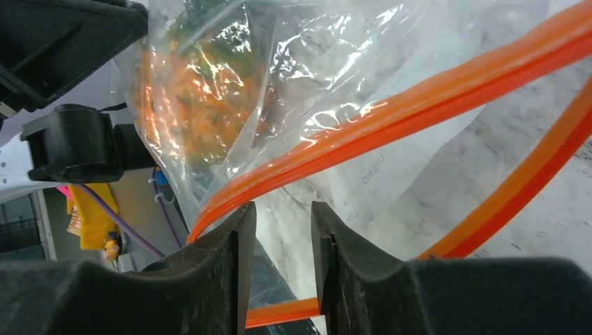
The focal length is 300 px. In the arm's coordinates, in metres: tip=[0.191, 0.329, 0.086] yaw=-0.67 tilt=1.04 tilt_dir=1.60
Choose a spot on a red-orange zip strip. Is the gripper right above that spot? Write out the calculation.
Red-orange zip strip: at (556, 45)
Spot straight below the gripper: (369, 185)
Error right in the image: about 0.093 m
Error up in the image: about 0.066 m
Image right, in the arm's axes = (cos(yaw), sin(yaw)) = (cos(-0.67), sin(-0.67)) = (0.784, -0.621)
Image up, in the arm's axes = (-sin(yaw), cos(yaw)) = (0.621, 0.784)
Move = error right * image right + error up * image up = 0.093 * (0.784, -0.621) + 0.066 * (0.621, 0.784) = (0.114, -0.006) m
Target = tip + move = (0.191, 0.329) + (0.114, -0.006) = (0.305, 0.323) m
Length of the move = sqrt(0.114^2 + (-0.006)^2) = 0.114 m
Lined up (within 0.02 m)? 0.114 >= 0.02, so no
